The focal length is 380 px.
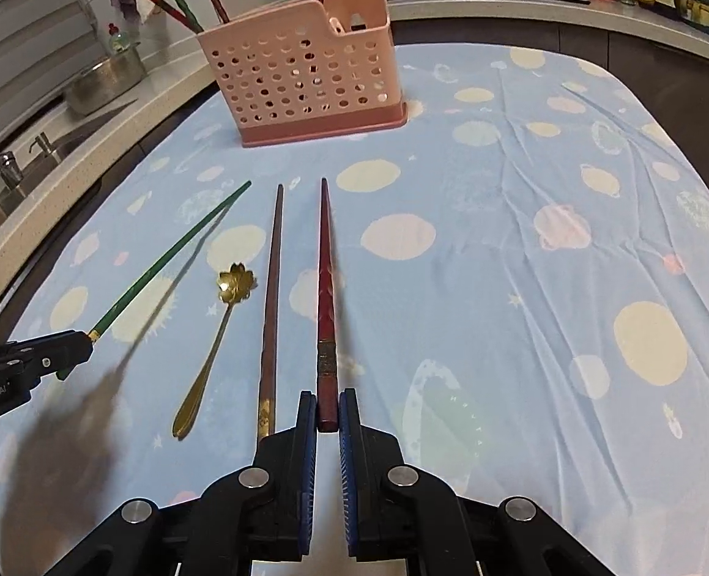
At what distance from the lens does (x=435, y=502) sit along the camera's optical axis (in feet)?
0.211

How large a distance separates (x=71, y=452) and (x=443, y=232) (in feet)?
0.944

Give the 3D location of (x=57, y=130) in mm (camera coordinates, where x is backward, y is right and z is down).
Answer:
(-767, -836, -472)

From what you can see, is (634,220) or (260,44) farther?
(260,44)

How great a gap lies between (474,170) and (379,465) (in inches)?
10.10

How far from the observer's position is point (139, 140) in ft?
1.664

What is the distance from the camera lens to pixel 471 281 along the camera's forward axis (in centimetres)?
20.9

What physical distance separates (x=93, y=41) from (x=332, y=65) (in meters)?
1.132

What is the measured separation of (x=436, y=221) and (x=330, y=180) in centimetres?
10.5

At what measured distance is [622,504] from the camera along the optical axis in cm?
11.3

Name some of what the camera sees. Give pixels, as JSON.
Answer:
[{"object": "red chopstick", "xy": [325, 290]}]

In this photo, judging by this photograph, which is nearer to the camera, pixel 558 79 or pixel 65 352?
pixel 65 352

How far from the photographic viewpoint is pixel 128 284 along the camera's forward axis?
27.8 cm

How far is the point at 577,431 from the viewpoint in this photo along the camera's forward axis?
0.142 m

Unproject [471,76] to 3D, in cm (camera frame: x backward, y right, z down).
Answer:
(-41.9, 15.4, -27.4)

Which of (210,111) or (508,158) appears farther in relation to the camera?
(210,111)

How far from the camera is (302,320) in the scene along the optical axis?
21.6cm

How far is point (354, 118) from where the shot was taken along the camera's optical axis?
353 mm
